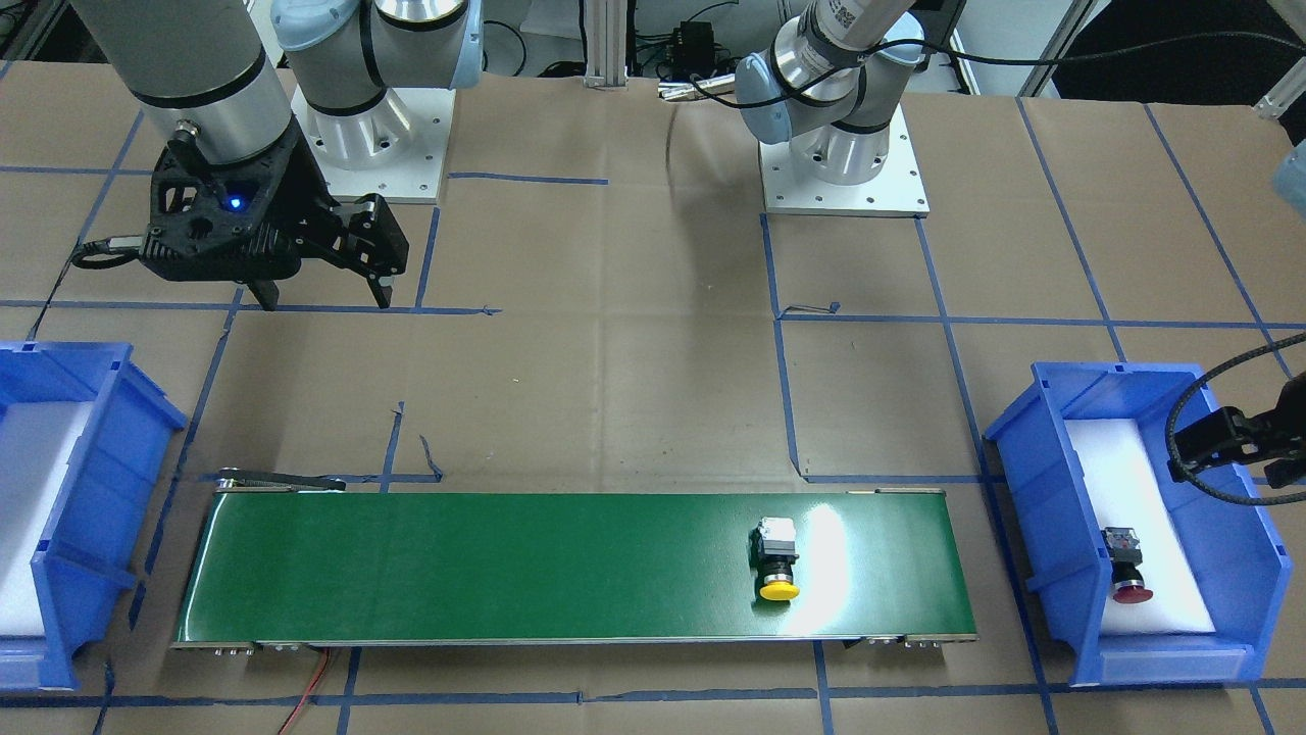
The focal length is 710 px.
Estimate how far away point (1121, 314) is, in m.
1.020
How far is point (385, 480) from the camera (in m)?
0.840
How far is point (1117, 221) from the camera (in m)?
1.104
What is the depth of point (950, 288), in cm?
102.8
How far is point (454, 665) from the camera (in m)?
0.744
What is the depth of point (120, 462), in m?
0.759
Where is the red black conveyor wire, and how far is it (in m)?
(324, 650), 0.726 m
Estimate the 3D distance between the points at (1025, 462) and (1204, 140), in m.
0.815
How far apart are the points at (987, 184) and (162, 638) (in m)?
1.262
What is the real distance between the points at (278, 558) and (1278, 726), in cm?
106.0
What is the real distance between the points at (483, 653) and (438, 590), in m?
0.089
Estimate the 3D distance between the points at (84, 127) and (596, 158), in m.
0.789
